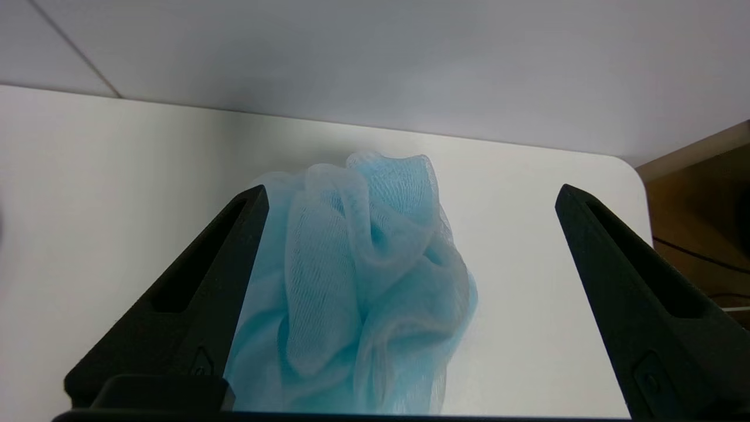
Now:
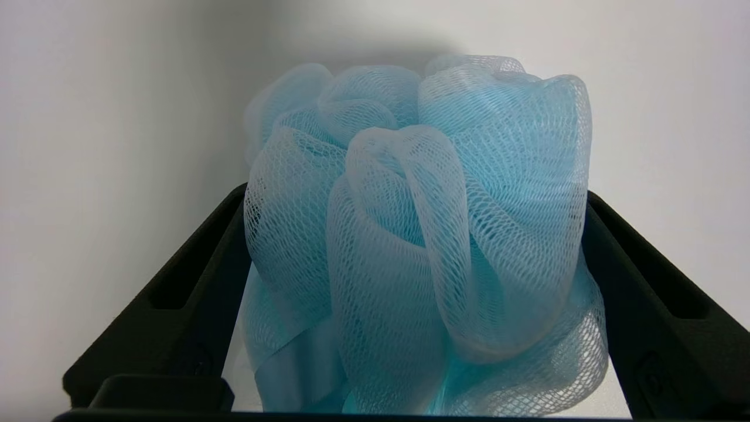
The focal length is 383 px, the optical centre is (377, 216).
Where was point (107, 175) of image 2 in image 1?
[112, 271]
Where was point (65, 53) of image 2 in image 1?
[104, 175]
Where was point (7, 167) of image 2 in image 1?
[30, 258]
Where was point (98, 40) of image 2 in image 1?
[132, 167]
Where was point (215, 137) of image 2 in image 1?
hidden
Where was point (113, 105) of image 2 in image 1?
[131, 216]
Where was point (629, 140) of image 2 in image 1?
[537, 272]
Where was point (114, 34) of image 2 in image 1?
[145, 165]
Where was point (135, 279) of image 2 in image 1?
hidden
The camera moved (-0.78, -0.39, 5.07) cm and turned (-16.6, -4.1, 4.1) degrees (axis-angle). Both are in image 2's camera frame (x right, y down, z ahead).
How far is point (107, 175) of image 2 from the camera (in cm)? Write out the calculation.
In image 1: (112, 271)
Lens distortion: small
Corrected for the turn = (112, 271) rotated by (16.6, 4.1, -4.1) degrees = (153, 176)
Parallax in x = 153 - 107 = 46 px
Pixels from centre = 153 - 377 = -224 px
Depth = (focal length · move right - pixels from centre · move ahead) / parallax = (383 · (-0.78) - (-224) · 5.07) / 46 = (-298.74 - (-1135.68)) / 46 = 836.94 / 46 = 18.2 cm
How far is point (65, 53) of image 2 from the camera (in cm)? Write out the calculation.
In image 1: (104, 175)
Lens distortion: small
Corrected for the turn = (104, 175) rotated by (16.6, 4.1, -4.1) degrees = (121, 81)
Parallax in x = 121 - 65 = 56 px
Pixels from centre = 121 - 377 = -256 px
Depth = (focal length · move right - pixels from centre · move ahead) / parallax = (383 · (-0.78) - (-256) · 5.07) / 56 = (-298.74 - (-1297.92)) / 56 = 999.18 / 56 = 17.8 cm
